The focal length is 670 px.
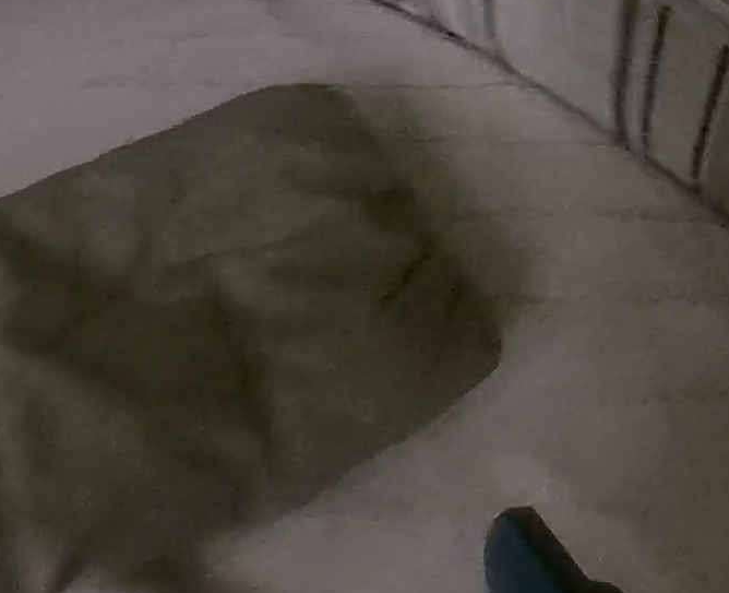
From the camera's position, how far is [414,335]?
187 mm

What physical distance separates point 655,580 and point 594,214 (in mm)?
133

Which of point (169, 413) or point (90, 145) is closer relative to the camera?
point (169, 413)

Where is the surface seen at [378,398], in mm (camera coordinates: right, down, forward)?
(4, 27, 179)

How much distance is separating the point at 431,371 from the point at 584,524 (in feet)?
0.214

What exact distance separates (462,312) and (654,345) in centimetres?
7.6

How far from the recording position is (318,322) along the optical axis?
0.618 ft

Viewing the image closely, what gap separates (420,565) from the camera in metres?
0.176

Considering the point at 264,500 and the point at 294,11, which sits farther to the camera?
the point at 294,11

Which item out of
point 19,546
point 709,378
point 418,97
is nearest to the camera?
point 19,546

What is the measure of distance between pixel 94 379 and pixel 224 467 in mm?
47

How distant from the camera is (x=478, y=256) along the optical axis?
234 millimetres

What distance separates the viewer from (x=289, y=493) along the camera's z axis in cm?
17.1

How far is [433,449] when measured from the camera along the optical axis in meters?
0.195

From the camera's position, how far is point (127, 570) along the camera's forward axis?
0.157 metres

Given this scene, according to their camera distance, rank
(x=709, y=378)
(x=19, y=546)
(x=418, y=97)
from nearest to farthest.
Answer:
(x=19, y=546) < (x=709, y=378) < (x=418, y=97)

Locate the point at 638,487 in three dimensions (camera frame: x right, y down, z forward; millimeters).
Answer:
(86, 56, 188)

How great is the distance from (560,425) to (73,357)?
148mm

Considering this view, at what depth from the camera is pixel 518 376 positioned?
20.8cm

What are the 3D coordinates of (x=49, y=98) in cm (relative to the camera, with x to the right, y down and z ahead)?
(-14.6, -9.6, 28.3)

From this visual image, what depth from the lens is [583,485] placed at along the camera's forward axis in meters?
0.188

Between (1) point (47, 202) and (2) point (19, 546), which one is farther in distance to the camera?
(1) point (47, 202)

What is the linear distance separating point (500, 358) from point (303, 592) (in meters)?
0.086
